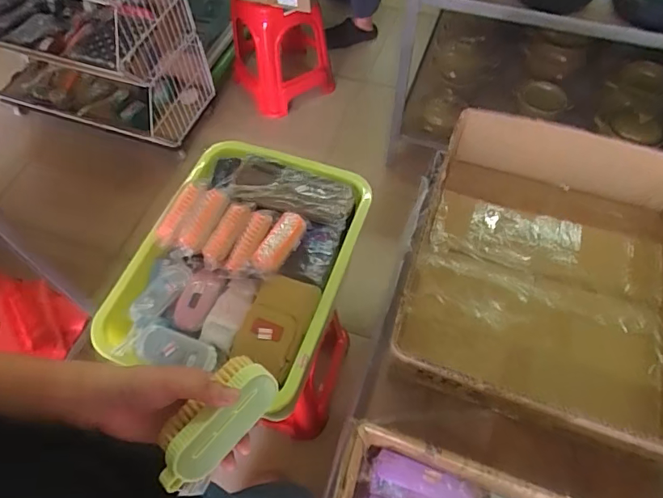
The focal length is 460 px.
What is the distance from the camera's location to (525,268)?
81.1 cm

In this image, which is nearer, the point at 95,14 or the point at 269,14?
the point at 269,14

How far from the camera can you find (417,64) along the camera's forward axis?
1.468 metres

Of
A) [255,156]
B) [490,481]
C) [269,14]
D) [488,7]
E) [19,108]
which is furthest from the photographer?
[19,108]

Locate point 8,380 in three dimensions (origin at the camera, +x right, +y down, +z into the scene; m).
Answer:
(-0.285, 0.116, 0.406)

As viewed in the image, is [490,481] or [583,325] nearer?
[490,481]

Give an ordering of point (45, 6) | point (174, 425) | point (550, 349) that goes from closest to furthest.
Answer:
point (174, 425) → point (550, 349) → point (45, 6)

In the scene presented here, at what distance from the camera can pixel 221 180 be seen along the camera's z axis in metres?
0.934

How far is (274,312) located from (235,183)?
28.9cm

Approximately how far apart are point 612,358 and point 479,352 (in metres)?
0.202

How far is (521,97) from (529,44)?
0.201 m

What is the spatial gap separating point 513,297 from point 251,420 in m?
0.522

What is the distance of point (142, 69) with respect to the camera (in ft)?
5.231

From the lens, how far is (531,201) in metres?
0.858

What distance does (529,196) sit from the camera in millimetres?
859

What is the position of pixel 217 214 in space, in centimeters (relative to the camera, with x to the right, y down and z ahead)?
(-22.1, -6.6, 88.8)

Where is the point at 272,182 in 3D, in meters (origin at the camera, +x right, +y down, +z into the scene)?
(-0.117, -0.131, 0.904)

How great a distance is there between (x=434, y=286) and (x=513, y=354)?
0.553 feet

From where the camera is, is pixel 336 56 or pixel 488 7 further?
pixel 336 56

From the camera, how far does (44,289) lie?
1.343 metres

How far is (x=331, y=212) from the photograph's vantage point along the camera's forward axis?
870 mm

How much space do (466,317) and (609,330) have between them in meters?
0.223

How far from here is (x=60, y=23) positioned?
170.2 cm
